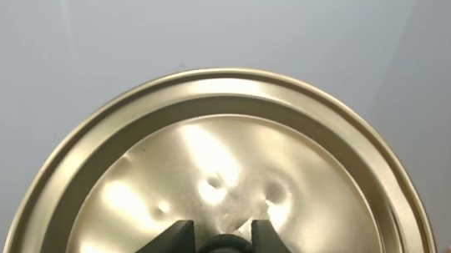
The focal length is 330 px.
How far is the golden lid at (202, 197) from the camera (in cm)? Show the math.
Actual size: about 15.7 cm
Edges: (34, 181), (426, 219)
Size in the image = sqrt((426 - 34)^2 + (219 - 181)^2) = 394 px
Depth = focal length * actual size / size in the image = 330 * 15.7 / 394 = 13.1 cm
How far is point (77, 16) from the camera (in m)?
0.36
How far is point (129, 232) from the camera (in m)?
0.13
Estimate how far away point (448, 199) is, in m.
0.67
